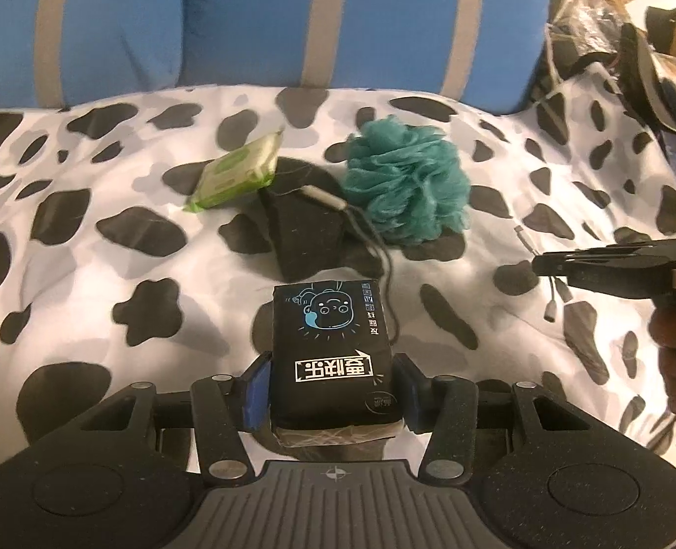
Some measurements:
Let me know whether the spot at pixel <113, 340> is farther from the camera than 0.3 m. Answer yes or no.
No
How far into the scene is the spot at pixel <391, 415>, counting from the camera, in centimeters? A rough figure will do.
Close to 12 cm.
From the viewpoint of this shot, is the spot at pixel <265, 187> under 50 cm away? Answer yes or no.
Yes
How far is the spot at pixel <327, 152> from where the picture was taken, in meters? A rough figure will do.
Looks like 0.42 m.
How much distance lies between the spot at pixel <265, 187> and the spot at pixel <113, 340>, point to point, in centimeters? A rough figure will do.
Roughly 17 cm.
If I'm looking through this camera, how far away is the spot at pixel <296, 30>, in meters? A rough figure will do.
Depth: 0.41 m.
